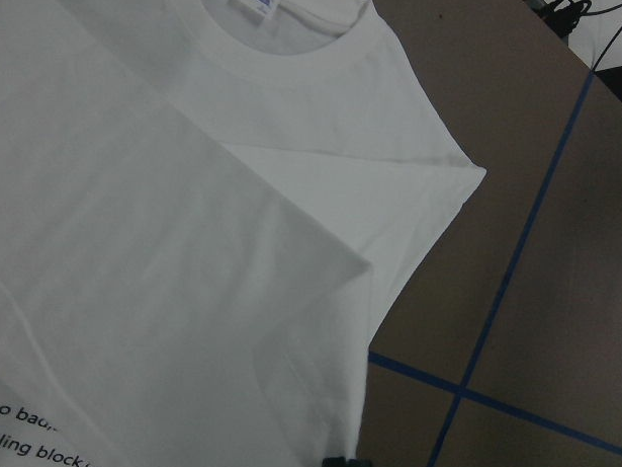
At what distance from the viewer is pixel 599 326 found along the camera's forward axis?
1.959ft

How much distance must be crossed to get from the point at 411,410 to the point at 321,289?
0.279 metres

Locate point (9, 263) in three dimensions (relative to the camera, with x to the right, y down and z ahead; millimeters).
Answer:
(-163, 16, 254)

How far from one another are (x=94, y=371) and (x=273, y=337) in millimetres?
93

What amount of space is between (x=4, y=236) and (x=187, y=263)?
101 millimetres

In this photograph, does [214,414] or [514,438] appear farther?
[514,438]

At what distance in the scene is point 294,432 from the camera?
0.178 meters

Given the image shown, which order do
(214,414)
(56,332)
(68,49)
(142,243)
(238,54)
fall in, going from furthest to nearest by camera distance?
(238,54) > (68,49) > (142,243) > (56,332) > (214,414)

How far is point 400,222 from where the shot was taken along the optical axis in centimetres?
44.1

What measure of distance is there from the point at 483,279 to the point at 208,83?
1.107ft

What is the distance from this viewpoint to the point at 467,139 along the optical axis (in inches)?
18.44

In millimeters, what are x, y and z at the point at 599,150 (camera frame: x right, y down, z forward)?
(347, -100, 564)

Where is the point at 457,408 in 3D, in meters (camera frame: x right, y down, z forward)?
(0.155, 0.185, 0.497)

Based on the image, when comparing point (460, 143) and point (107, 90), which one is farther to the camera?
point (460, 143)

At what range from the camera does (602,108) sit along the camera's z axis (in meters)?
0.559

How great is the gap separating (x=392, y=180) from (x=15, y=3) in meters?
0.309

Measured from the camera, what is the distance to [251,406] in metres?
0.209

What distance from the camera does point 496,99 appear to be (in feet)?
1.576

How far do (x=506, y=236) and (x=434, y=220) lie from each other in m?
0.103

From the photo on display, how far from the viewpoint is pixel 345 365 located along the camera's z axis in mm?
180

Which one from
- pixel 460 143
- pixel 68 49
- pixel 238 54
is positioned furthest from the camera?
pixel 460 143

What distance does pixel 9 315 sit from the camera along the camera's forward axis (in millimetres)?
244

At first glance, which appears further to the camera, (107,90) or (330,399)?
(107,90)
